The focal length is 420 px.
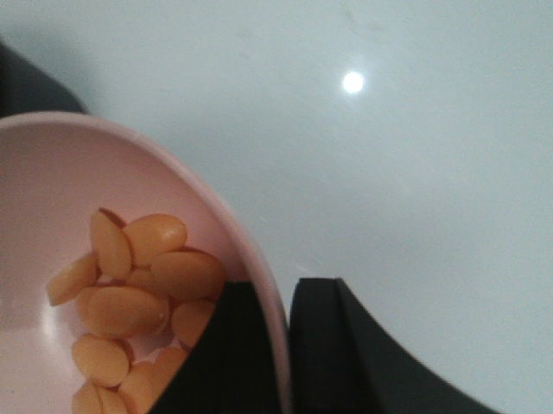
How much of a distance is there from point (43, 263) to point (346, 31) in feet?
0.742

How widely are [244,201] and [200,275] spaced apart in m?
0.127

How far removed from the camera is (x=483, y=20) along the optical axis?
262 mm

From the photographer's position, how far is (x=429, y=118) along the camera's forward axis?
25.5 centimetres

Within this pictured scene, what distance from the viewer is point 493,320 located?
0.220 meters

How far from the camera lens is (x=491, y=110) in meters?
0.249

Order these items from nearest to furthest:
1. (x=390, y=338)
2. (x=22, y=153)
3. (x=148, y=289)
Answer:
1. (x=390, y=338)
2. (x=22, y=153)
3. (x=148, y=289)

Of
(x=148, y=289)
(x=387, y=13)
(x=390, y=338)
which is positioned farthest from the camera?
(x=387, y=13)

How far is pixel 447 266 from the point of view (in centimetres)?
22.9

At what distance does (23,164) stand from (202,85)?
185 millimetres

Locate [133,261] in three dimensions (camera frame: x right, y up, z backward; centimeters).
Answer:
(-4.9, -2.3, -14.9)

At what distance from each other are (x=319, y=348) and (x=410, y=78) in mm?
217

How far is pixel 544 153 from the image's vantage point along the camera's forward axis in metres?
0.237

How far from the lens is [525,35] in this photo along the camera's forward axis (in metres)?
0.255

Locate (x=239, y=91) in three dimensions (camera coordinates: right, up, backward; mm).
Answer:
(-23, 71, -289)

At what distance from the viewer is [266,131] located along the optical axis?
27.7cm

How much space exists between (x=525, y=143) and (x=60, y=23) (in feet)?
1.110

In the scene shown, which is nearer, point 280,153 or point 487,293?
point 487,293

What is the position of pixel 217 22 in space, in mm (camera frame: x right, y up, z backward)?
(-40, 125, -306)

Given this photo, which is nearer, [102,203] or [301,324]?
[301,324]

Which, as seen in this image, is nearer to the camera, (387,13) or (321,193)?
(321,193)

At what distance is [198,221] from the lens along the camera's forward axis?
142 mm

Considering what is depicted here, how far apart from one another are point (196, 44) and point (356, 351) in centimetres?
27.2
